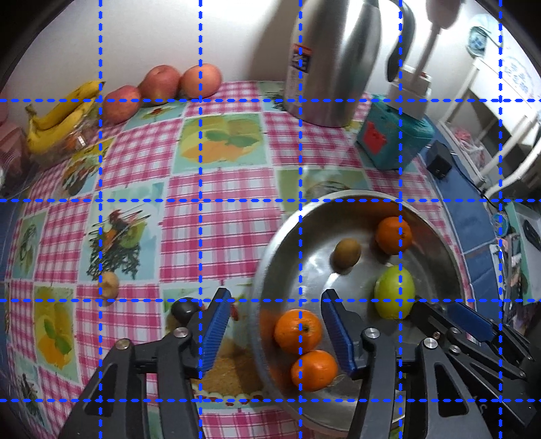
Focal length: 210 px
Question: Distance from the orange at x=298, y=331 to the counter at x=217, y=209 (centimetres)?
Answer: ~13.8 cm

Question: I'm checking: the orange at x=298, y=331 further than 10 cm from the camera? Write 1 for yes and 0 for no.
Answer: 1

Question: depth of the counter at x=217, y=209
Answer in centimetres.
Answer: ~20.3 cm

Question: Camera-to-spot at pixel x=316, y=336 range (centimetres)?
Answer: ~14.0 cm

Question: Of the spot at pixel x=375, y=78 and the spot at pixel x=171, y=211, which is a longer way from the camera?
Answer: the spot at pixel x=375, y=78

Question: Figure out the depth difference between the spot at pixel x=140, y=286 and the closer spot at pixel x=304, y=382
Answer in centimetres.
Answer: ~4.1 cm

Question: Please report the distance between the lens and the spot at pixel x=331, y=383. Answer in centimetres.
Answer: ~14.6 cm

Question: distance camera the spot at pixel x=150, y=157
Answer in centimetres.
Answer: ~22.3 cm

